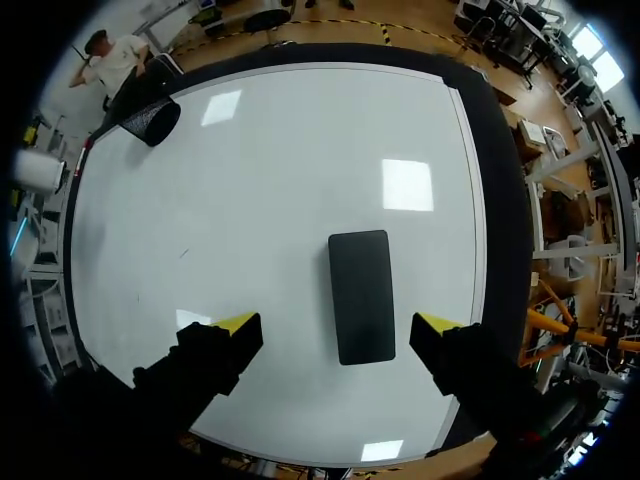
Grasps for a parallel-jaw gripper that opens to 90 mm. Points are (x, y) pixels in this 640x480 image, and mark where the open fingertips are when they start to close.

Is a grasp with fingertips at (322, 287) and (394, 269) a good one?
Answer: Yes

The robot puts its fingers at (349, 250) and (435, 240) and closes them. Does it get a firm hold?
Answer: No

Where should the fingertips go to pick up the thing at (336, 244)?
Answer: [[321, 299], [397, 290]]

